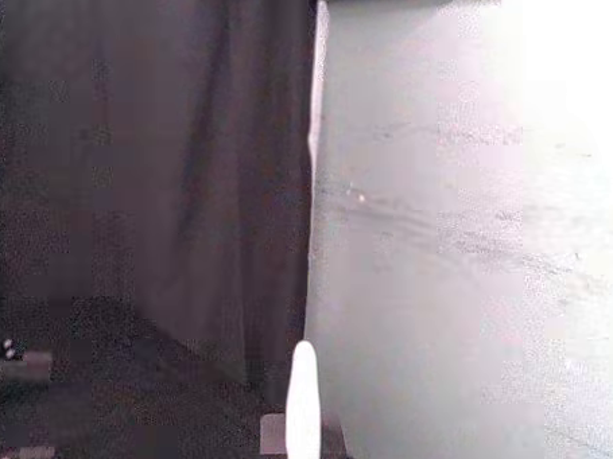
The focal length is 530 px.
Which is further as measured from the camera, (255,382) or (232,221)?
(255,382)

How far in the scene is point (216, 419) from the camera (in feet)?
1.69

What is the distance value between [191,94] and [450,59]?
0.37 meters

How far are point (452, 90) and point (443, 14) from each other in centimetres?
9.9

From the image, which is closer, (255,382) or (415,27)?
(415,27)

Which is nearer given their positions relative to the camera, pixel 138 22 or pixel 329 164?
pixel 138 22

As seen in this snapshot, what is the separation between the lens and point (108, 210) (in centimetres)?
78.1

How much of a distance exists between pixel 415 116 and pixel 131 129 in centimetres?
40.6

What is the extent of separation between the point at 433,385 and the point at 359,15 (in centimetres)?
54.5

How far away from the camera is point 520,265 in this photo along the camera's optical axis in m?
0.66

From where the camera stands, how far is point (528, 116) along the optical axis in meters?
0.64

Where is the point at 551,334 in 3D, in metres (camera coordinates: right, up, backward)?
(0.288, -0.124, -0.647)

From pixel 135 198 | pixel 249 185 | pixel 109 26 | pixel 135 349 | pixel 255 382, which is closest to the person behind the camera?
pixel 135 349

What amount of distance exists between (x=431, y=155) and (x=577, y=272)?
22.9cm

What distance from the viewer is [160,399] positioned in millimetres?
542

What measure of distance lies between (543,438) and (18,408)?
601 mm

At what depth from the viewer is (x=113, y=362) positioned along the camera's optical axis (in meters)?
0.61

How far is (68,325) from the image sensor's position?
0.70 m

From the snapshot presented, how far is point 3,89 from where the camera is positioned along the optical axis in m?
0.66

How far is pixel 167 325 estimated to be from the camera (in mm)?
858

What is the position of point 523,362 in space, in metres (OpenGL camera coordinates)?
(0.266, -0.164, -0.672)

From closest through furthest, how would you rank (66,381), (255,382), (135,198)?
1. (66,381)
2. (135,198)
3. (255,382)

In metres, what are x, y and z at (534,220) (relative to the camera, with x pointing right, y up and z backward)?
(0.267, 0.011, -0.646)
